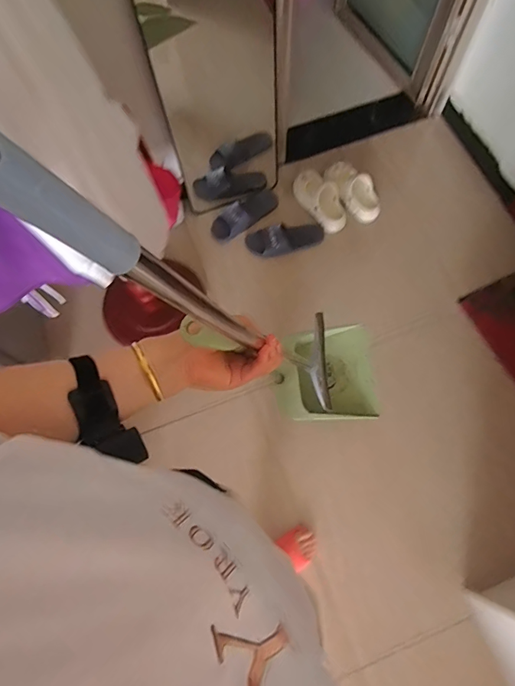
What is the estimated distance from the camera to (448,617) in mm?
1125

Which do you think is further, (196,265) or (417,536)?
(196,265)

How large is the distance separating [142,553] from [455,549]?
128.7 cm

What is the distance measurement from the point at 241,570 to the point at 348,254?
136.6 cm

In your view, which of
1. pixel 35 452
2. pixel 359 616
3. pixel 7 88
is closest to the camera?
pixel 35 452

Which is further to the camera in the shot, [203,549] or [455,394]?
[455,394]

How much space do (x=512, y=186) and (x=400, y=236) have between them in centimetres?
41.9

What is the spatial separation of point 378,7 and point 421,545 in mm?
1796

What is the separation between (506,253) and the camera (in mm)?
1445

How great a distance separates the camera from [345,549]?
48.88 inches

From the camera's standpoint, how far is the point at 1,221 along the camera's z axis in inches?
30.04

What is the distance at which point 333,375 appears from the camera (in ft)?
3.70

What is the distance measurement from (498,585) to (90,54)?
5.639 feet

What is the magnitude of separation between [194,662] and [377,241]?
56.56 inches

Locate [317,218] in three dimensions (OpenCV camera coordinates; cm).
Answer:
(20.7, -42.8, 147.3)

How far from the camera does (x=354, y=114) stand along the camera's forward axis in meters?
1.57

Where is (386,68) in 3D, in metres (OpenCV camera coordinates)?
(0.493, -1.047, 1.632)

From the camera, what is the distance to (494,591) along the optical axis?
1.10m

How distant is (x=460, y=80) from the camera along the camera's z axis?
1.49 metres

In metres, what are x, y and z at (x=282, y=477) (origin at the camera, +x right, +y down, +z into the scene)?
(0.076, 0.420, 1.331)

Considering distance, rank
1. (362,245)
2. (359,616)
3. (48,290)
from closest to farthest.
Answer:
(48,290) → (359,616) → (362,245)

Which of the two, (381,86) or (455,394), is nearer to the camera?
(455,394)

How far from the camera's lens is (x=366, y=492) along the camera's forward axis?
134.2 centimetres
